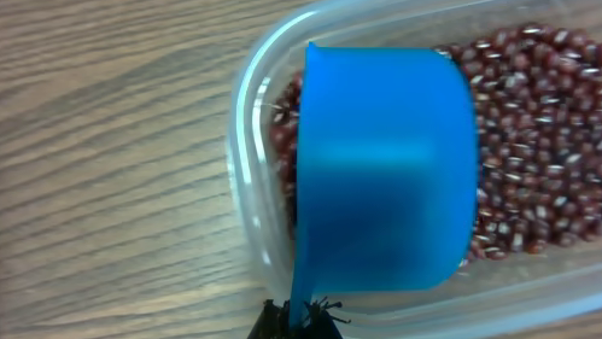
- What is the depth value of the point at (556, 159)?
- Roughly 0.153m
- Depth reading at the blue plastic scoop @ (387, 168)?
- Roughly 0.101m
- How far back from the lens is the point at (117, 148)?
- Roughly 0.198m
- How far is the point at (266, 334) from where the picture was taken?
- Roughly 0.074m
